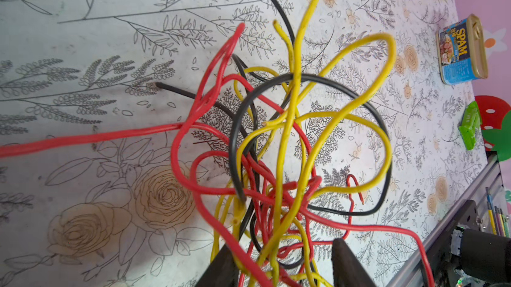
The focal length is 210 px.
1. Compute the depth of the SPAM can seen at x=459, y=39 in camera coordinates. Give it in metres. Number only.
0.346
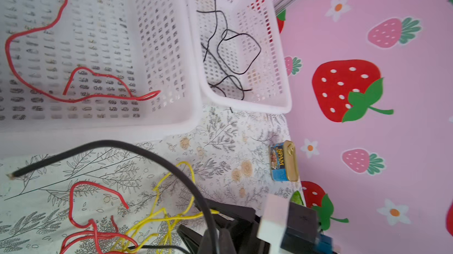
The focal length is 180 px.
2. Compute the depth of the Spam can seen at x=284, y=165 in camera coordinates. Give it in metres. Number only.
0.472
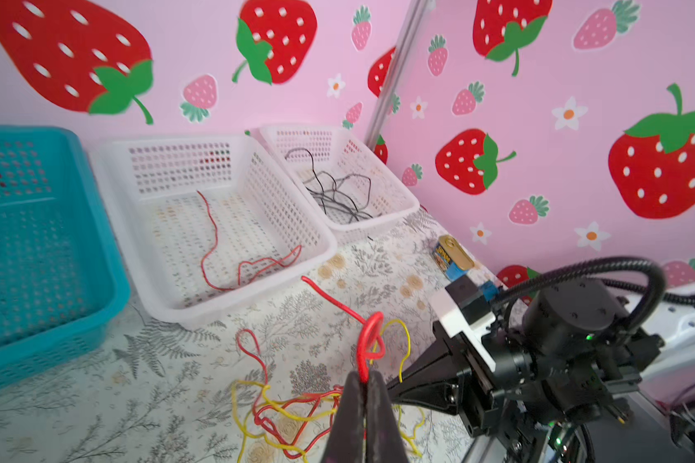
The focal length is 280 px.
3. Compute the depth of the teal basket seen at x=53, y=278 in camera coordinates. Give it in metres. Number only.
0.377
